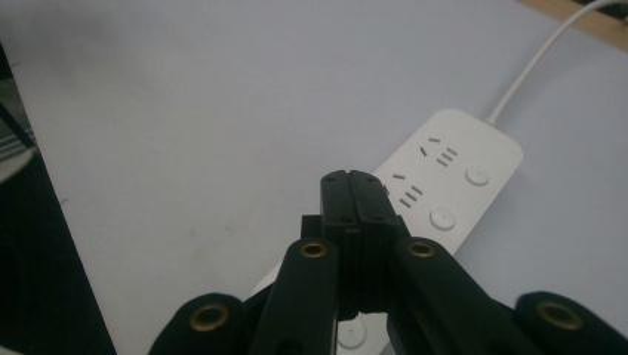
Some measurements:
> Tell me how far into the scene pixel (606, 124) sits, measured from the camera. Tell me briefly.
Its depth is about 10.7in.
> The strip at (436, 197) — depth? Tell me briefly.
Around 7.8in.
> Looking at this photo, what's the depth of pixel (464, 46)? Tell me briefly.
Pixel (464, 46) sits about 13.2in away.
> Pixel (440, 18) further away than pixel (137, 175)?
yep
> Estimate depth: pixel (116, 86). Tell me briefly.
11.9in.
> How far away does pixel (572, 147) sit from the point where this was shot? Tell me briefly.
10.2in, roughly.
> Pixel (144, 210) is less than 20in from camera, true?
yep
